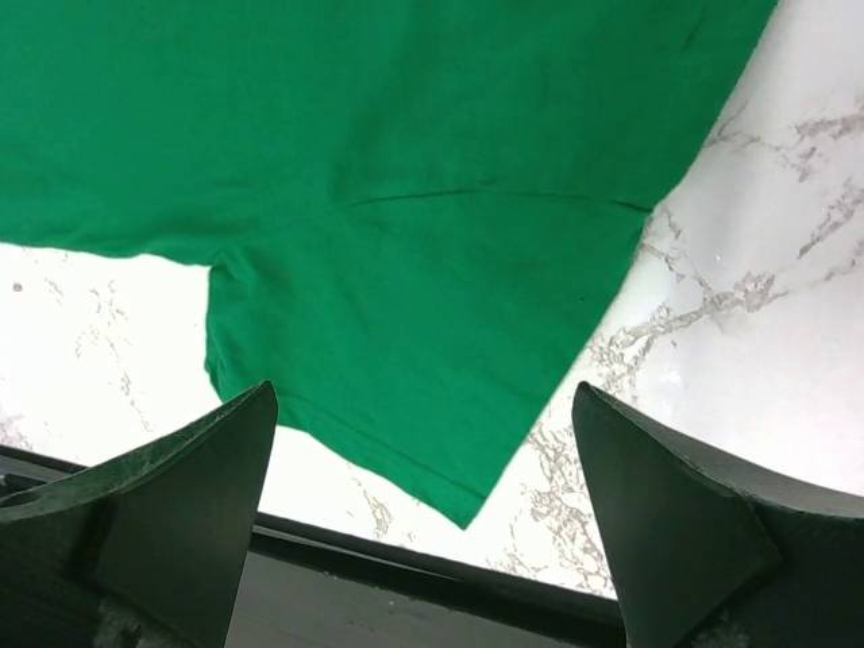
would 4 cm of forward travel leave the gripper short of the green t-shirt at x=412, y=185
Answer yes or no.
Yes
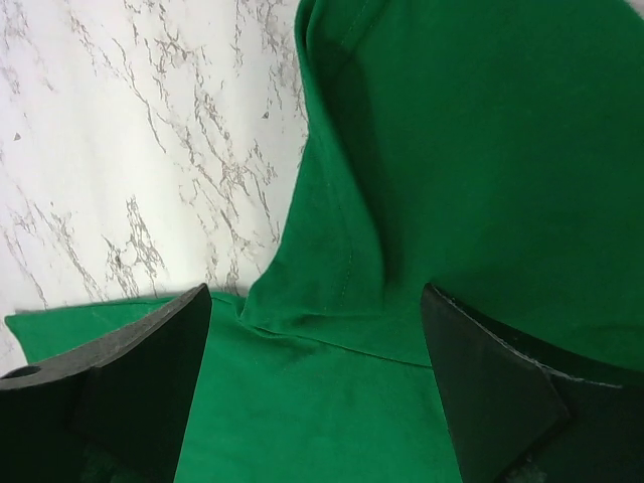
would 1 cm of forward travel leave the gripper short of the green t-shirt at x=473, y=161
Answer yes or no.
Yes
